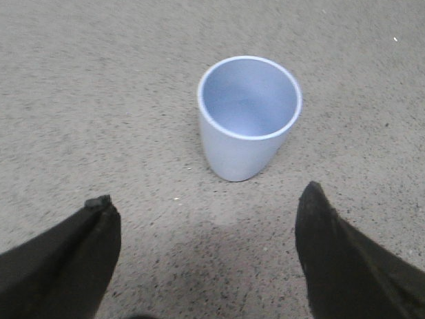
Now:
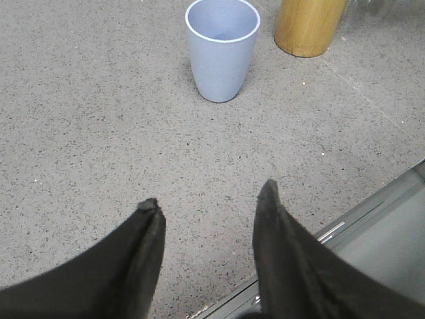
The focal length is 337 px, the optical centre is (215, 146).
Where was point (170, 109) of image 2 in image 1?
[335, 158]
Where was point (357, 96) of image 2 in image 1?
out of view
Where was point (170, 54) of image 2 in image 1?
[345, 85]
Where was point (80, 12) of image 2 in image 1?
[253, 7]
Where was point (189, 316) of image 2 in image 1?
out of view
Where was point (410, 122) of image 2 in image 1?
out of view
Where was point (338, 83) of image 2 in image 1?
out of view
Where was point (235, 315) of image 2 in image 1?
out of view
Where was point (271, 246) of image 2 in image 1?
on the gripper
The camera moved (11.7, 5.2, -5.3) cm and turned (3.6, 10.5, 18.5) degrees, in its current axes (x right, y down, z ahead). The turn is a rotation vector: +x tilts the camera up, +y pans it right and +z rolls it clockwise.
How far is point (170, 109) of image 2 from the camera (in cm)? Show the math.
Same point in image 1: (335, 158)
Lens distortion: small
Without the rotation = (335, 158) rotated by (-3.6, -10.5, -18.5) degrees = (271, 151)
Disparity in x = 271 - 170 = 101 px
Pixels from centre = 271 - 215 = 56 px
Depth = (focal length * move right - pixels from centre * move ahead) / disparity = (337 * 11.7 - 56 * (-5.3)) / 101 = (3942.9 - (-296.8)) / 101 = 4239.7 / 101 = 42.0 cm
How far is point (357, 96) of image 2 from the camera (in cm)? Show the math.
Same point in image 1: out of view, so can't triangulate
Depth ≈ 44.4 cm
